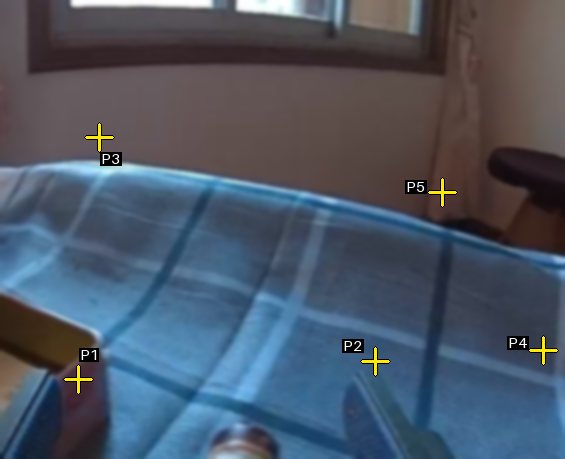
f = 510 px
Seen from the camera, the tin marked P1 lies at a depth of 0.220 m.
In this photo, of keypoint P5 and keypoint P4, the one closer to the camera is keypoint P4.
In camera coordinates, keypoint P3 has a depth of 1.216 m.
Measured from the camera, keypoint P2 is 0.322 m away.
